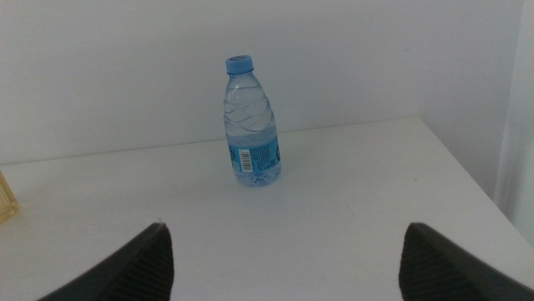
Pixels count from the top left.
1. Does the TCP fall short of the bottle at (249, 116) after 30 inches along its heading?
nope
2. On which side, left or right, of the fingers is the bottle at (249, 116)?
The answer is left.
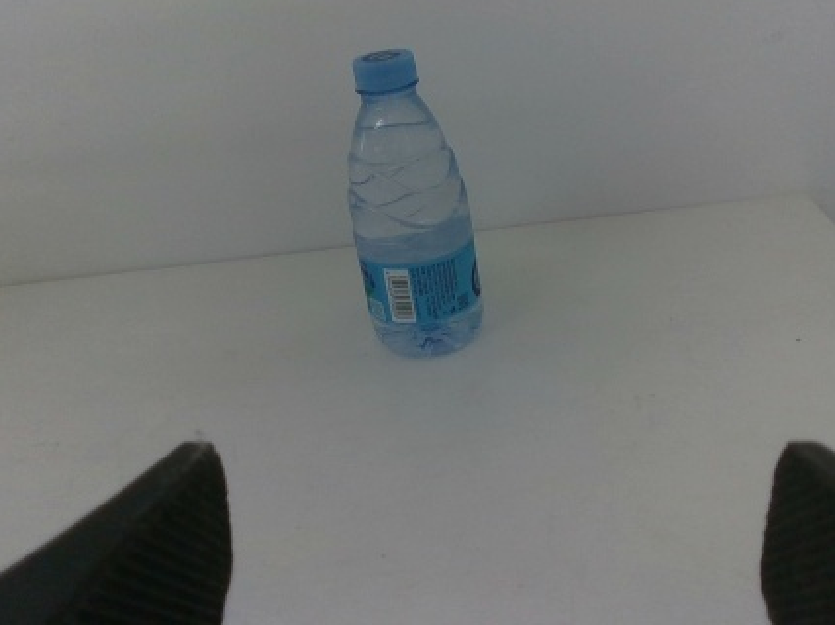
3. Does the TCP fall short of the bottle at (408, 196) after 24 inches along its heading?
nope
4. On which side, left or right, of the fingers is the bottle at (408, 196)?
The answer is left.
